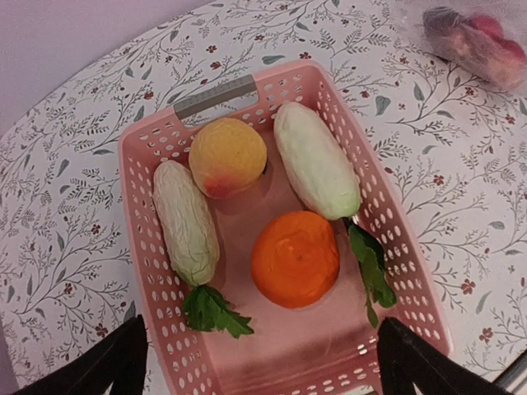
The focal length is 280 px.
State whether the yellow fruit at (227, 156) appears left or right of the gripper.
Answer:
Should be left.
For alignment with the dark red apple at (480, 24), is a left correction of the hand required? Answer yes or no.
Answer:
No.
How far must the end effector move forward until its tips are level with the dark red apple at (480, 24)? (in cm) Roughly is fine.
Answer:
About 25 cm along the axis.
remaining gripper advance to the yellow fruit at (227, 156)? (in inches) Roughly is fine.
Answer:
7 in.
